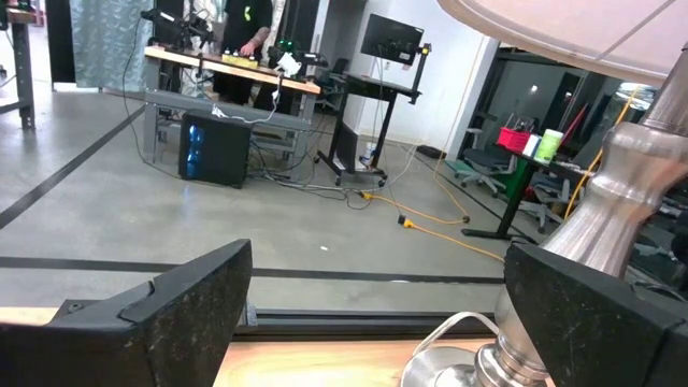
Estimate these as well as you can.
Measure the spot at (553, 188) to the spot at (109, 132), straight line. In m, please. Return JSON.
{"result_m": 3.48}
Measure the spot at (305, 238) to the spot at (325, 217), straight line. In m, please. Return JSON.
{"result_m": 0.29}
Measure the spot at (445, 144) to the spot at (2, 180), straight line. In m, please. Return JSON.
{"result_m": 3.54}
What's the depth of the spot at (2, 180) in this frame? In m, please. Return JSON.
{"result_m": 1.63}
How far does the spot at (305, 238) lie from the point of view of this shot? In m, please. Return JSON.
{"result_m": 1.77}
